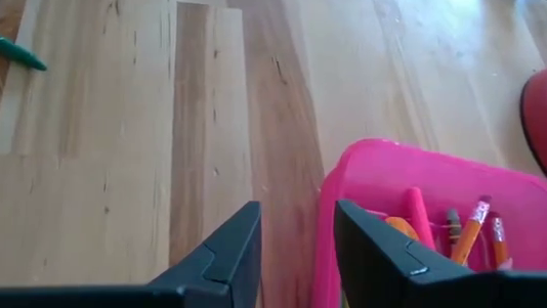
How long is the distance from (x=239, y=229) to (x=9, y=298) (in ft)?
0.168

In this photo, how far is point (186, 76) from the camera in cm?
20.0

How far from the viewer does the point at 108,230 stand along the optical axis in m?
0.156

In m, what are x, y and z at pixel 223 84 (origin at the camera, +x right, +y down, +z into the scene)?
(-0.031, -0.043, 0.204)

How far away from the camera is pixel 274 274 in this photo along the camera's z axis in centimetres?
16.8

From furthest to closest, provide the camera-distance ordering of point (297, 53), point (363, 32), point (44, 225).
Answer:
point (363, 32), point (297, 53), point (44, 225)

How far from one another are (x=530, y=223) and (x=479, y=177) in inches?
1.76

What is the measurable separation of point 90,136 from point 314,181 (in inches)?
4.91

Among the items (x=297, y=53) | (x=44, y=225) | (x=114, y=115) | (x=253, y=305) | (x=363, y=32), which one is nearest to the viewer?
(x=253, y=305)

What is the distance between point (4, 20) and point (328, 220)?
0.212 m

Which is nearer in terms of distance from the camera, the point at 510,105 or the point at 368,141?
the point at 368,141

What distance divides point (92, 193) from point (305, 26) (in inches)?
6.97

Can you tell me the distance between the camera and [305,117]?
21.0 cm

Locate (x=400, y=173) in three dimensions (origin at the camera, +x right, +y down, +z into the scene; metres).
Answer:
(0.068, 0.011, 0.181)

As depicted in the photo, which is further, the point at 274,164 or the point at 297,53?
the point at 297,53

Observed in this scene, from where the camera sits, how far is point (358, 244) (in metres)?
0.081

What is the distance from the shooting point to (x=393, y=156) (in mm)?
169

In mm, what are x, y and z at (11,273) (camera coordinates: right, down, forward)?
(-114, 52, 140)

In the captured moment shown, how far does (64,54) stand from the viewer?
0.608 ft

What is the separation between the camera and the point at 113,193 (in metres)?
0.163

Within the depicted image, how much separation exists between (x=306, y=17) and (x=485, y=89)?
0.486 feet

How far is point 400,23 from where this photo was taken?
266 mm
